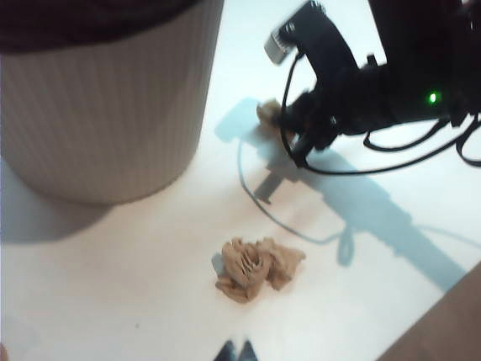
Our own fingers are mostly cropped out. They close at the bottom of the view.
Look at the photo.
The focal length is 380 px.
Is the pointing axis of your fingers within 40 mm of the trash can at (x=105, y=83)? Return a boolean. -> False
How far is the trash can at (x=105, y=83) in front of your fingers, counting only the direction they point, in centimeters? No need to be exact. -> 17 cm
